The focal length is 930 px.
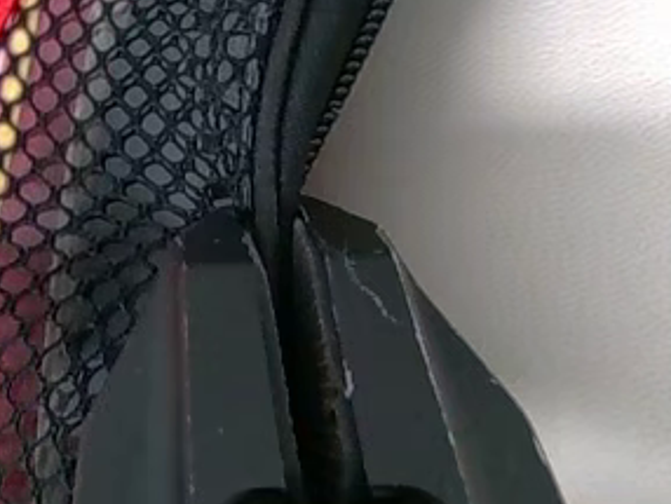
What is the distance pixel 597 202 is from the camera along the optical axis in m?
0.11

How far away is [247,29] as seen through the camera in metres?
0.10

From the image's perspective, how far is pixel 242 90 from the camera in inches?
3.89

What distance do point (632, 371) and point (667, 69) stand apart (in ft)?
0.12

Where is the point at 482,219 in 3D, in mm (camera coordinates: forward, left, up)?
(117, -17, 4)

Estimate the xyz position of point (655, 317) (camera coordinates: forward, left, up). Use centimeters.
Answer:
(11.2, -3.5, -0.7)

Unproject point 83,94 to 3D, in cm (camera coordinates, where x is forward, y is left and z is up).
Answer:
(10.5, 3.0, 1.8)

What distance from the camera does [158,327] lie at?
73 millimetres

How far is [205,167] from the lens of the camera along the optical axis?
0.327ft

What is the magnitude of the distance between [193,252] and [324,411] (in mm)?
21

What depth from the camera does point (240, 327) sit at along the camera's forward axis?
7.3 centimetres

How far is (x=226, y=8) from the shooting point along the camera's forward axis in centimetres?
10.2

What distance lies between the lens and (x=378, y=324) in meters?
0.07

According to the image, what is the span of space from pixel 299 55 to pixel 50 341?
4.1 centimetres

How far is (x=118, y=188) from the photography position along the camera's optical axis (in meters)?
0.10

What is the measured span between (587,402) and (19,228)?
0.07 meters

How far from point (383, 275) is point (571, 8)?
56mm
